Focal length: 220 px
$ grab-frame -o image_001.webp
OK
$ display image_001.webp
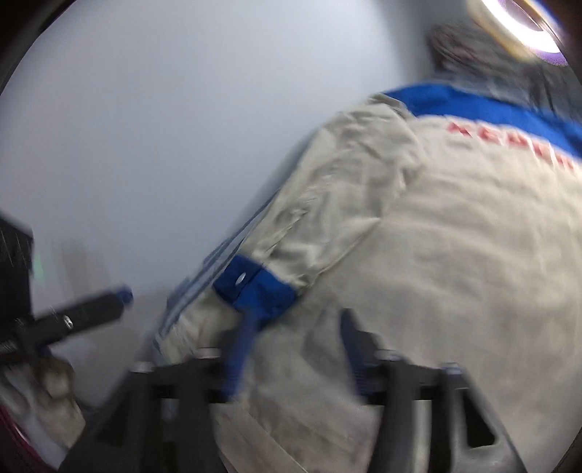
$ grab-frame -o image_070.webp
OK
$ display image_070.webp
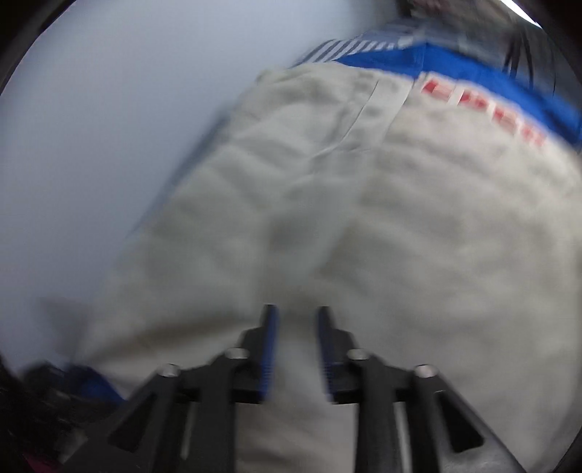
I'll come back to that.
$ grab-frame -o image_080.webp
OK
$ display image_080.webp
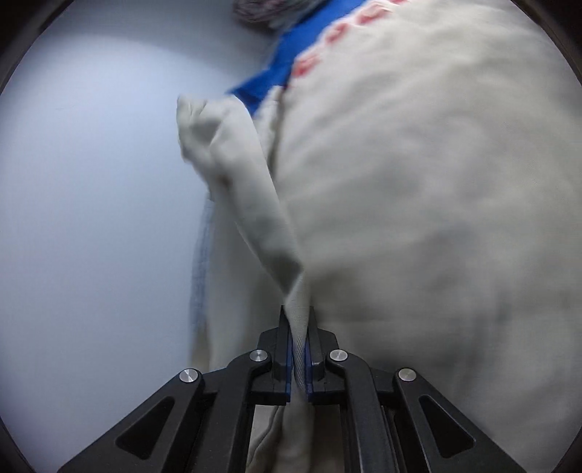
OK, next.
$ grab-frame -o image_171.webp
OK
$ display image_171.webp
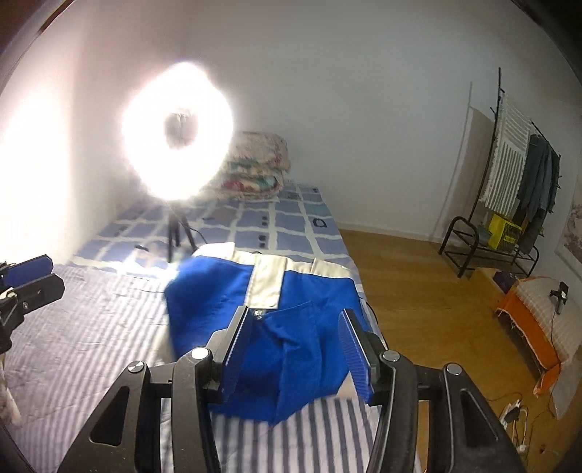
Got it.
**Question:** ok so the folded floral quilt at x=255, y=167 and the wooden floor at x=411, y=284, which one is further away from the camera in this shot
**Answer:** the wooden floor

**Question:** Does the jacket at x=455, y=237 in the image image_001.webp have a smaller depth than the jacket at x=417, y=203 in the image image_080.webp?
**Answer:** no

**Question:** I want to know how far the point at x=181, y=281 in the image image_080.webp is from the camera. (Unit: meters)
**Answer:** around 0.358m

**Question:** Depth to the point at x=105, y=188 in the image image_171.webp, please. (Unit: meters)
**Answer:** around 0.685m

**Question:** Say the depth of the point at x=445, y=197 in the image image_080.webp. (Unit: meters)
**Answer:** around 0.064m

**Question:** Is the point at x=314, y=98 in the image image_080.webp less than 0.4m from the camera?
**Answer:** yes

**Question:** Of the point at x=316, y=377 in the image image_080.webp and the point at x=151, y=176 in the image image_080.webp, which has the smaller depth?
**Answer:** the point at x=316, y=377 in the image image_080.webp

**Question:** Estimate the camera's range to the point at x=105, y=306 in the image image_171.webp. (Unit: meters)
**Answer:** around 0.391m

